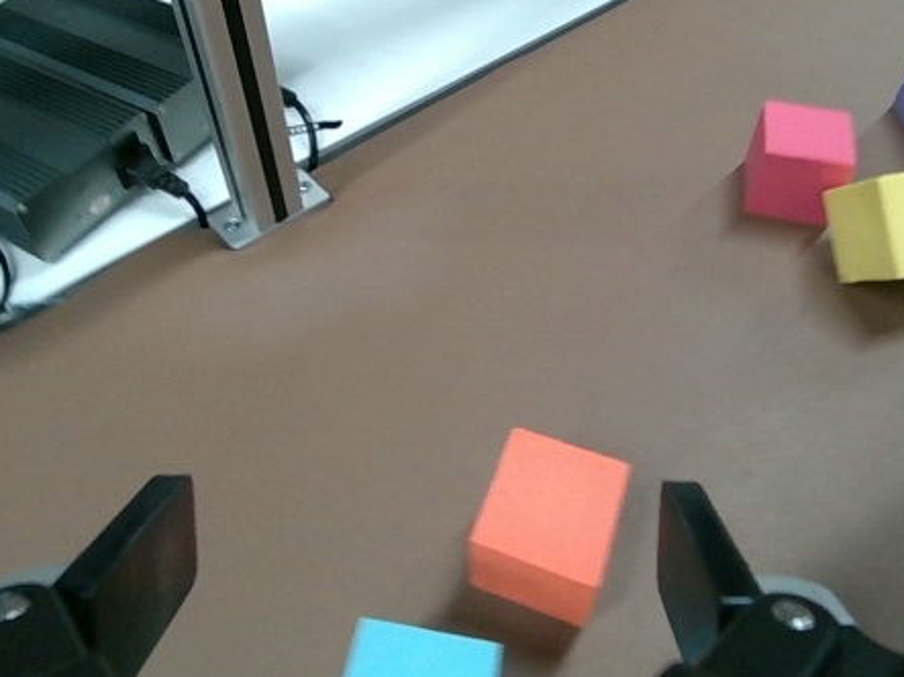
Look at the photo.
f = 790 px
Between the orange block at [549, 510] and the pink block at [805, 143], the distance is 0.323 m.
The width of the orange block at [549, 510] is 0.060 m.
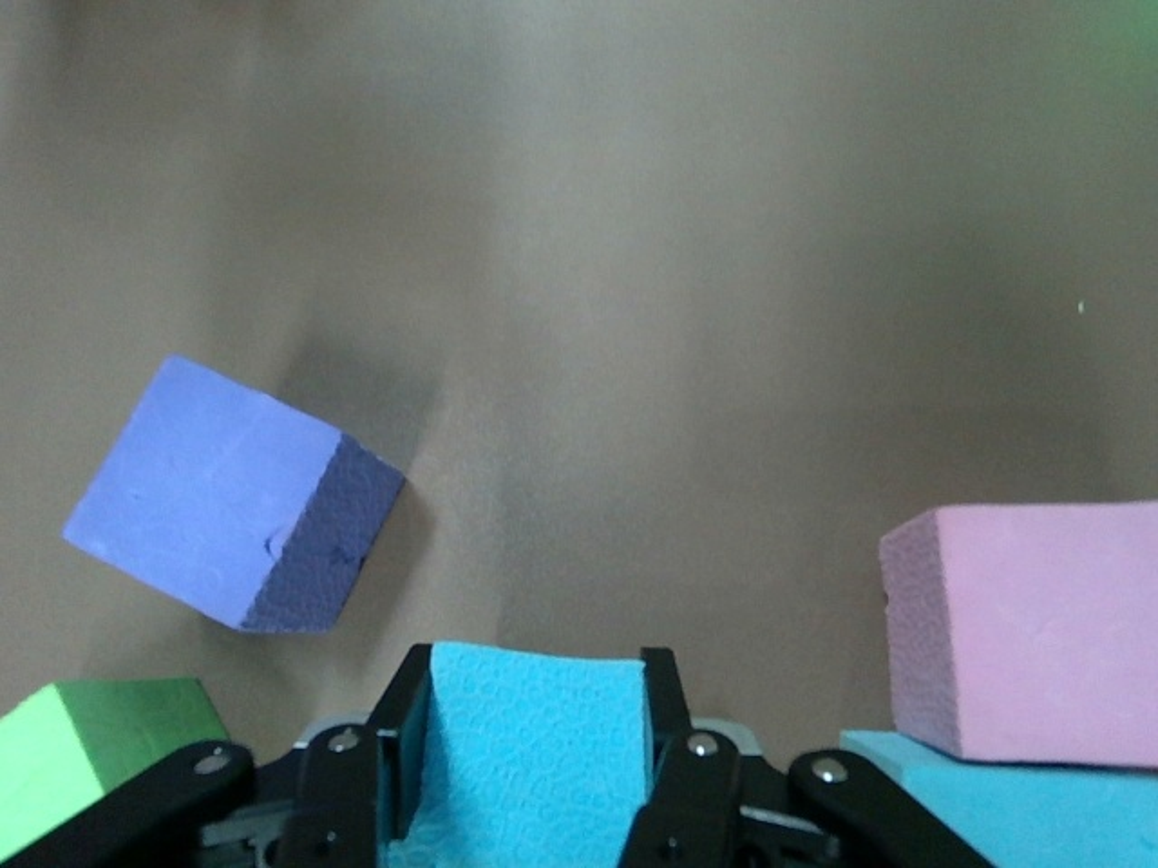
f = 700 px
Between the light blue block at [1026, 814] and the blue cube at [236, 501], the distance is 0.206 m.
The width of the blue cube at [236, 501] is 0.079 m.
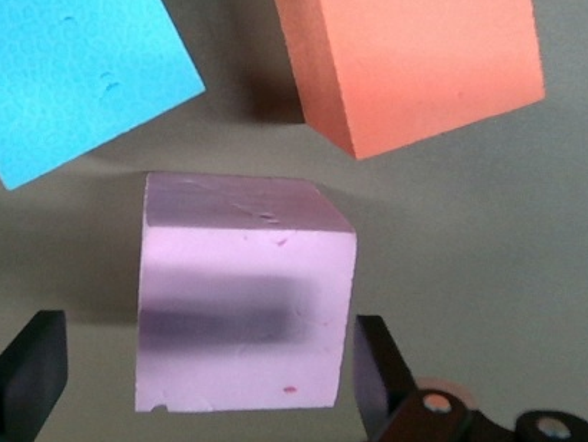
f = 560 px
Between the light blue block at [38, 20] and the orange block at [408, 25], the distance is 0.099 m.
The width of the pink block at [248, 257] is 0.061 m.
